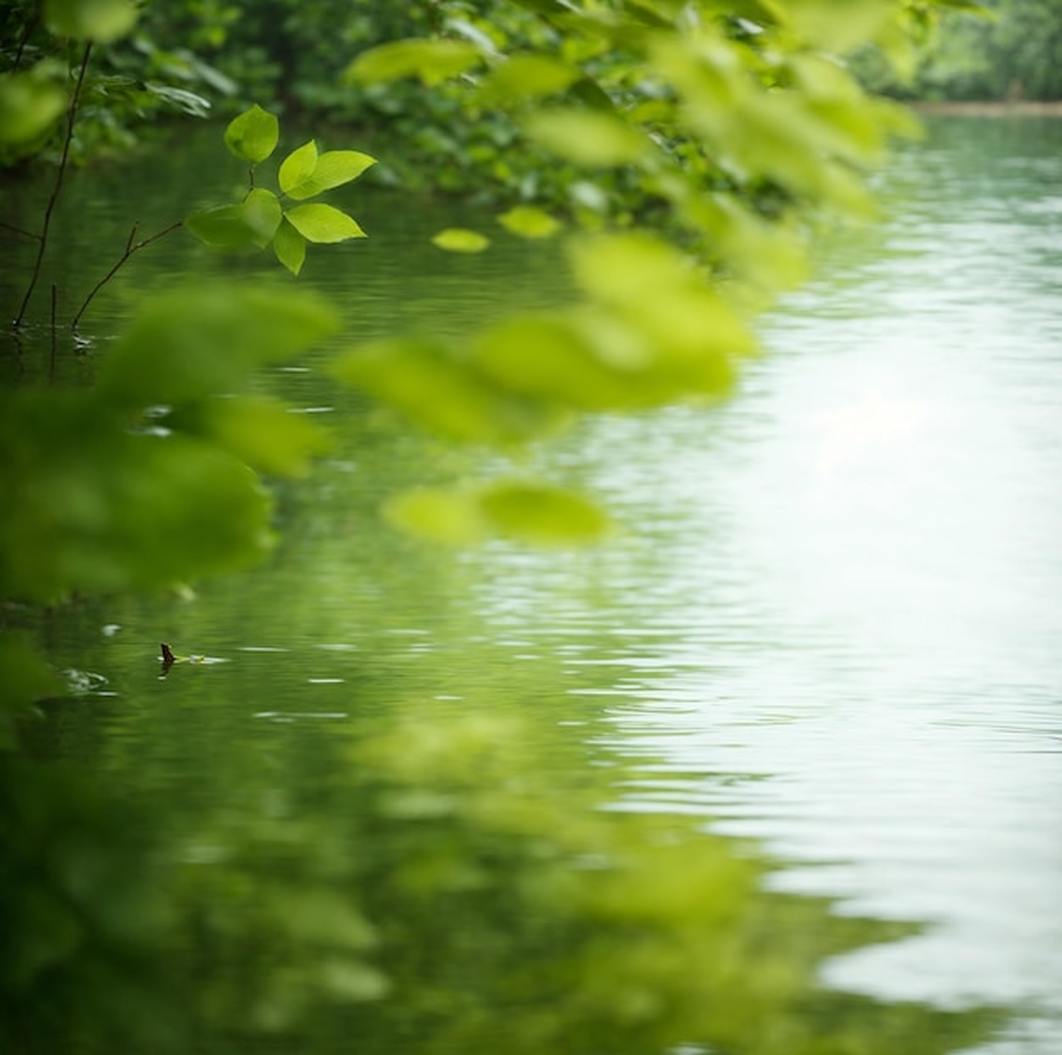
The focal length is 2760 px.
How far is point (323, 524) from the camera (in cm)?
366.8
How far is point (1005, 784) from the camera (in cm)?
255.7
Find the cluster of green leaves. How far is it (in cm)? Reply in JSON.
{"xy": [292, 185], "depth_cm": 211.1}
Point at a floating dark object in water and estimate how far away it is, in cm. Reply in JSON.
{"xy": [182, 658], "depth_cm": 290.5}
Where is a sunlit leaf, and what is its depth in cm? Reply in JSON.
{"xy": [414, 61], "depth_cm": 159.3}
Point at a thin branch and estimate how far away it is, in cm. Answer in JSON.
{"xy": [60, 180], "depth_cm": 235.7}
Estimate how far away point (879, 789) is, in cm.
251.3
